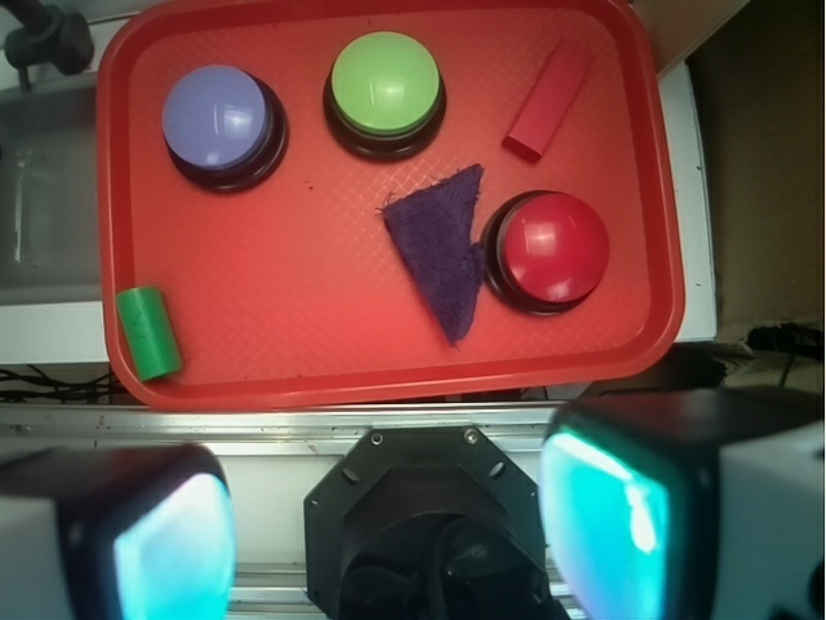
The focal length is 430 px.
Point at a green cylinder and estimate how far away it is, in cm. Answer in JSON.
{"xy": [149, 332], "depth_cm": 27.6}
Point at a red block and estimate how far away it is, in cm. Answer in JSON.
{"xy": [546, 97], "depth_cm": 30.5}
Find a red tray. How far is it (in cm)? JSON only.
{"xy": [389, 381], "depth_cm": 29.6}
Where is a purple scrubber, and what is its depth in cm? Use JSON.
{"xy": [442, 253], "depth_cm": 28.8}
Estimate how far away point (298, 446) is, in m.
0.293
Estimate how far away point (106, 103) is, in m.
0.296
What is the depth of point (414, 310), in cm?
30.7
